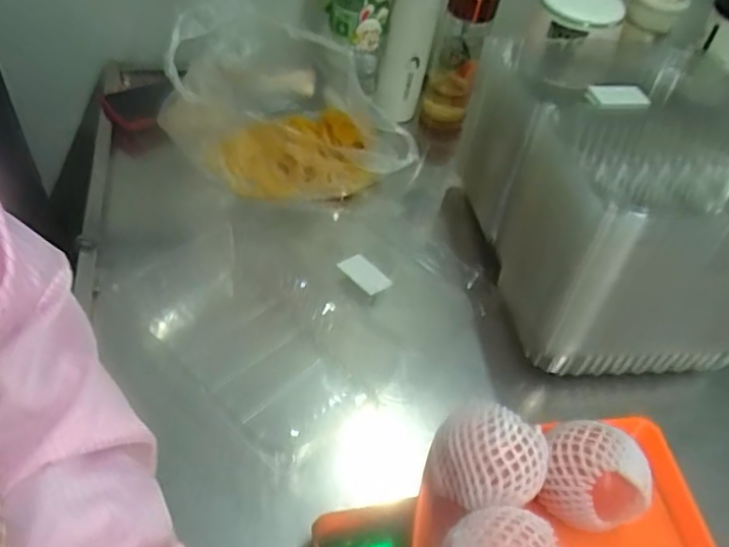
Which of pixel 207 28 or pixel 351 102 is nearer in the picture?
pixel 207 28

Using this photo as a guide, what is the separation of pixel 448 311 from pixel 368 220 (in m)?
0.186

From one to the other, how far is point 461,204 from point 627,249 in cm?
35.1

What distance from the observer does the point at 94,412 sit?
0.351m

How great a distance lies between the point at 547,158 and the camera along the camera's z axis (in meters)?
0.648

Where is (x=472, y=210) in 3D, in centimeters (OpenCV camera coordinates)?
(14.1, -8.0, 84.2)

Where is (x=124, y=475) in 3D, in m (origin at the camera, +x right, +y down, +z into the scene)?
(-0.143, 0.120, 0.348)

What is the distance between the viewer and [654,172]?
2.222 feet

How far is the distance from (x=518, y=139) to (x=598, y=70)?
0.206 m

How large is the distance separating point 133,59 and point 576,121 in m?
0.613

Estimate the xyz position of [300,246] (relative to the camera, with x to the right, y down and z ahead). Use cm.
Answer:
(-8.4, -3.3, 80.0)

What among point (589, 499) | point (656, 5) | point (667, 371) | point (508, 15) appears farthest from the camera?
point (508, 15)

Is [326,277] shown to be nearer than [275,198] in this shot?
Yes

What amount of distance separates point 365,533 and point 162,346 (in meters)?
0.273

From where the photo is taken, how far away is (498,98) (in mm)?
733

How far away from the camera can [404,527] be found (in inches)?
18.49

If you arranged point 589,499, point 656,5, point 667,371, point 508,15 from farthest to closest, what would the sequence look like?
point 508,15, point 656,5, point 667,371, point 589,499

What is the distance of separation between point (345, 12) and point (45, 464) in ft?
2.335

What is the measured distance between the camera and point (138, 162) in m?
0.877

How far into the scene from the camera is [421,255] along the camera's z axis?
78.8cm

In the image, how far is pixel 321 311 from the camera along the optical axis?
2.238ft

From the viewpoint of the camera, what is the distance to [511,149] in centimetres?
72.3

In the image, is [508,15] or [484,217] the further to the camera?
[508,15]
